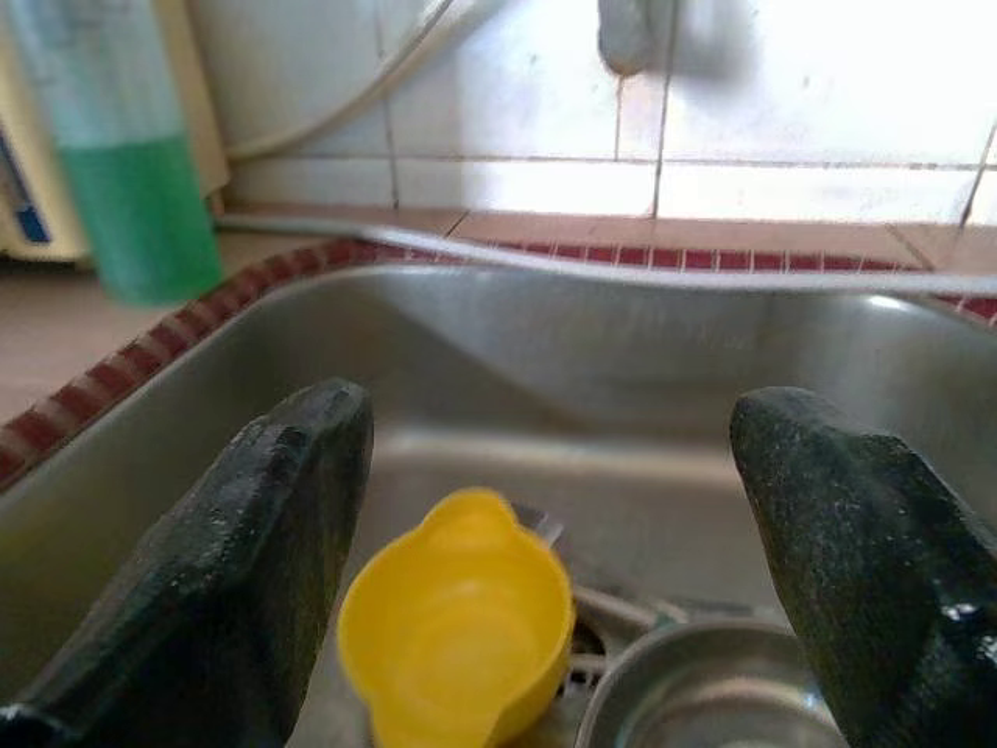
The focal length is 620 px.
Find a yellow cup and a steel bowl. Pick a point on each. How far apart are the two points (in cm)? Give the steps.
Yellow cup: pixel (457, 625), depth ≈ 29.7 cm
Steel bowl: pixel (718, 702), depth ≈ 27.6 cm
Offset across the image ≈ 12.2 cm
Depth offset = 29.7 - 27.6 = 2.1 cm
Distance = √(offset across the image² + depth offset²) = √(12.2² + 2.1²) = 12.4 cm
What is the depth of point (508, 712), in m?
0.249
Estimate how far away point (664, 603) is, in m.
0.330
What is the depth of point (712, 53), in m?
0.366
